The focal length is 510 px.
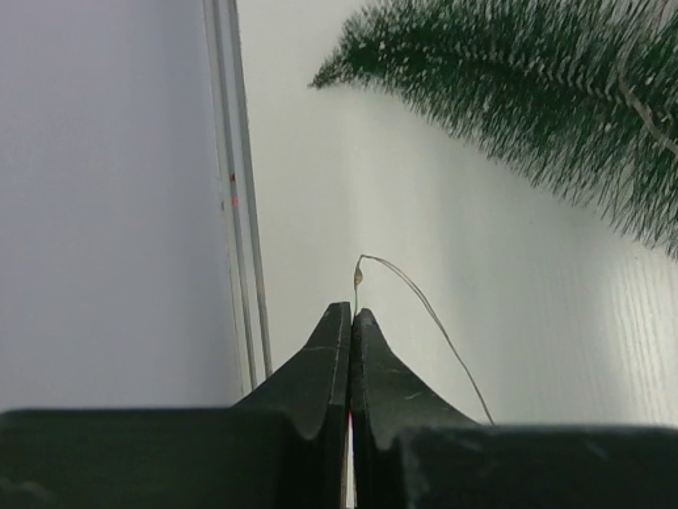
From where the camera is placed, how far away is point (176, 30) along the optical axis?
0.451 m

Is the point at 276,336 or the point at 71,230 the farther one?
the point at 276,336

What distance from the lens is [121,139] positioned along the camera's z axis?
388mm

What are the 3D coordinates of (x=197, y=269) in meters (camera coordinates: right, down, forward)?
(-0.122, 0.013, 0.444)

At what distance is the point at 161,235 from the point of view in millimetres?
413

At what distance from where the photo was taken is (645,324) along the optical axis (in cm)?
28.7

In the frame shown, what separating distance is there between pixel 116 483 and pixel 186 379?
16.27 inches

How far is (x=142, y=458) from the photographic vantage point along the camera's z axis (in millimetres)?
32

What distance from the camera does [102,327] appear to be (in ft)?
1.171

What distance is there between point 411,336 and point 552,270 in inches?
4.02

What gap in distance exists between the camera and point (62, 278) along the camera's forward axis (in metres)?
0.335

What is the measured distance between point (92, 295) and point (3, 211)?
0.256ft

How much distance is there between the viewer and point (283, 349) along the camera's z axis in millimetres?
401

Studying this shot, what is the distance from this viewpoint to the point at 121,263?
1.237 ft

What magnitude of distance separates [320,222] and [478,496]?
0.356 meters

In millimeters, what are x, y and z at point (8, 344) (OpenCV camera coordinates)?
(-195, 53, 301)

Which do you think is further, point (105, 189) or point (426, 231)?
point (105, 189)

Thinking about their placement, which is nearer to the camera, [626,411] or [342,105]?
[626,411]

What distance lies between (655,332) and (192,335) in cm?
33.6

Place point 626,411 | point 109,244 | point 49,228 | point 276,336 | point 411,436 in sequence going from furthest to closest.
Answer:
point 276,336
point 109,244
point 49,228
point 626,411
point 411,436

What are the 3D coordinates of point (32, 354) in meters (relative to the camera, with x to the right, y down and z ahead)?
(-0.187, 0.061, 0.312)

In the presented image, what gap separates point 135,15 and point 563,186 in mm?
353

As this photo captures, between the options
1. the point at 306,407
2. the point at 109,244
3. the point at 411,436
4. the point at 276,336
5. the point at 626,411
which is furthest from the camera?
the point at 276,336
